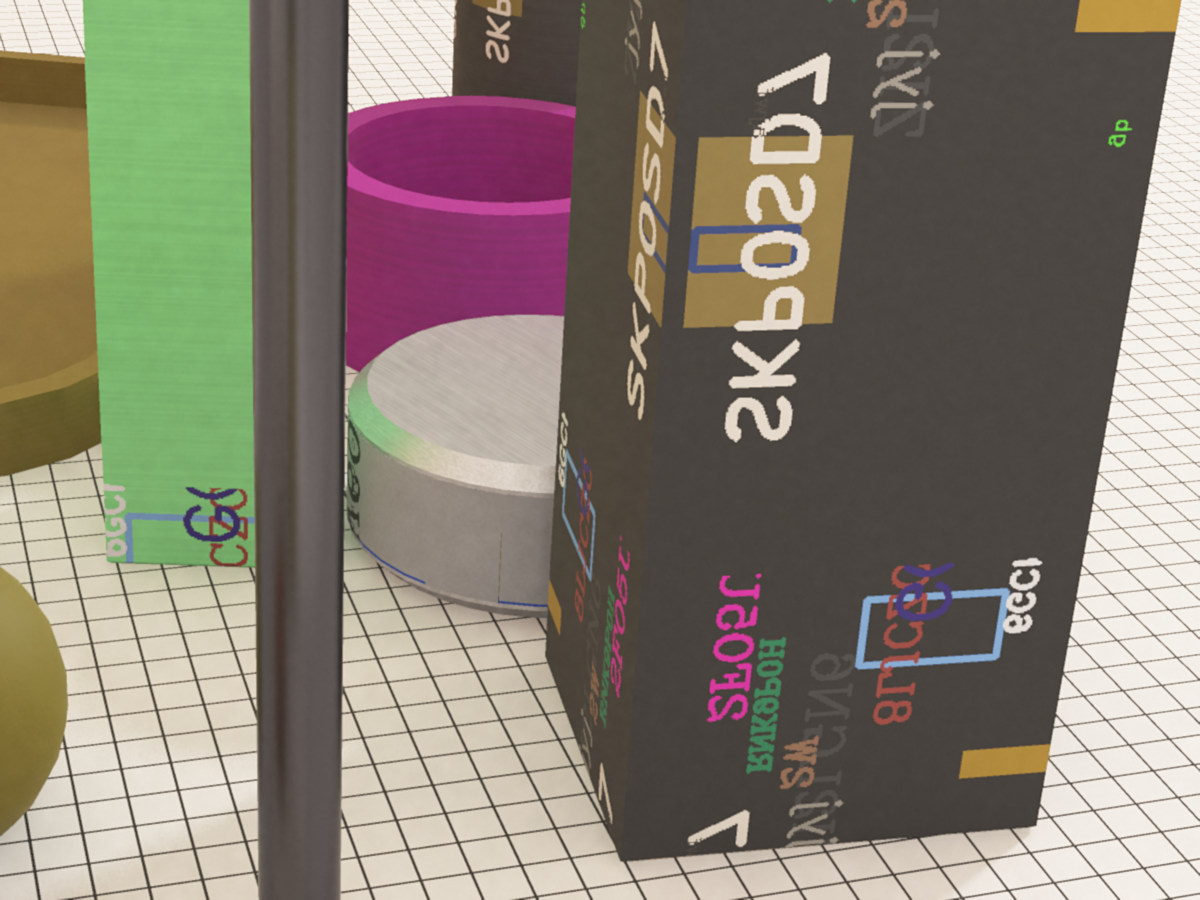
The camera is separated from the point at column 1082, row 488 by 14.8 in.
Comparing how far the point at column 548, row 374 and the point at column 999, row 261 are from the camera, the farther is the point at column 548, row 374.
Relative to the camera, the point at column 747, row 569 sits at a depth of 14.5 in.
